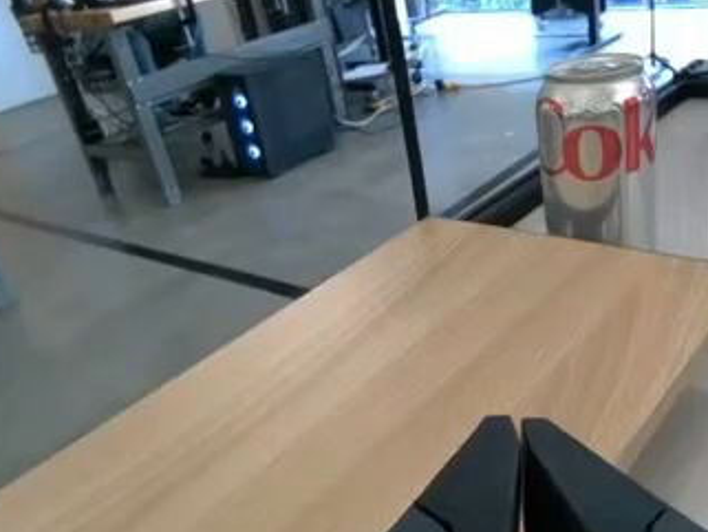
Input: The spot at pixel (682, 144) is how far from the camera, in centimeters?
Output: 59.9 centimeters.
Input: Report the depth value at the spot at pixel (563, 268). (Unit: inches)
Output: 13.6 inches.
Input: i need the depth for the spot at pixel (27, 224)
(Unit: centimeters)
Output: 319.1 centimeters.
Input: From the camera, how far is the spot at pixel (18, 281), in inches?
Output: 110.6 inches.
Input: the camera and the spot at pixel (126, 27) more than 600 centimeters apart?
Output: No.
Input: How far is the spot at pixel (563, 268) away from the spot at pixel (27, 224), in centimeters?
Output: 319.5 centimeters.
